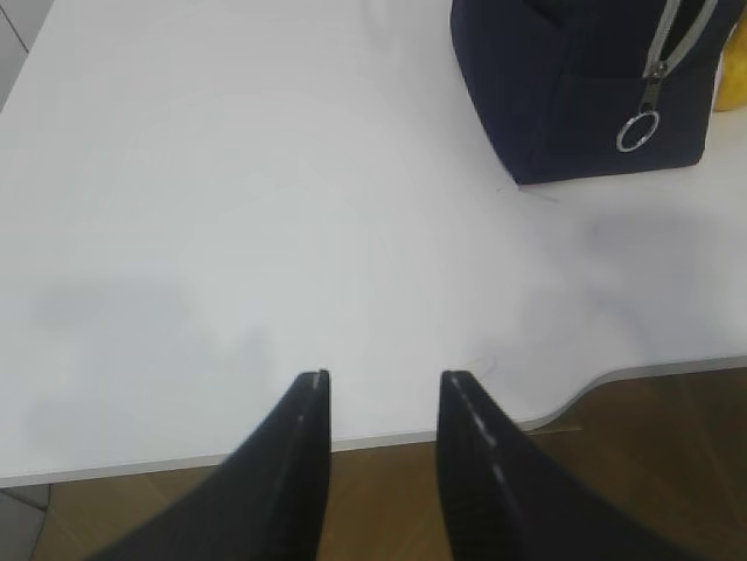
> In the gripper's own coordinates, how far up or down is the bag @ <587, 88> from its approach axis?
[1] down 5.3cm
[2] up 5.3cm
2
> How far is the bag @ <587, 88> in front of your fingers, counting only the direction they point?
[1] 11.2cm
[2] 20.2cm
[3] 6.2cm
2
> Looking at the image, how far left or right of the fingertips is the bag @ <587, 88>?
[1] left 10.3cm
[2] right 10.3cm
2
